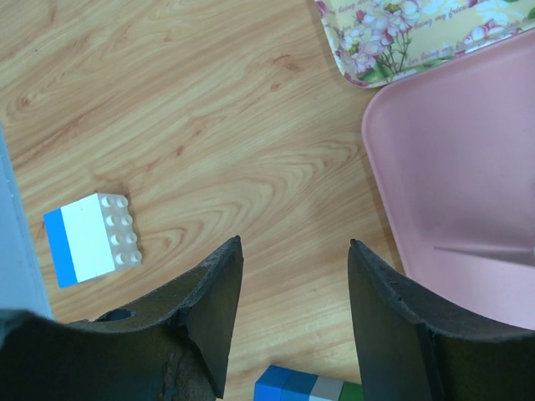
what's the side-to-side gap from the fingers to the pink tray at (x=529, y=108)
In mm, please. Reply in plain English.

153 mm right, roughly.

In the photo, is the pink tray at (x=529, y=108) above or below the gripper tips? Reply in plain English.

The pink tray at (x=529, y=108) appears above the gripper tips in the photo.

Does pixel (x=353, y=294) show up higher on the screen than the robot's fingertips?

No.

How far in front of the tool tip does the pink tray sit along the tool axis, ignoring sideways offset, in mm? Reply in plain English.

That'd be 117 mm.

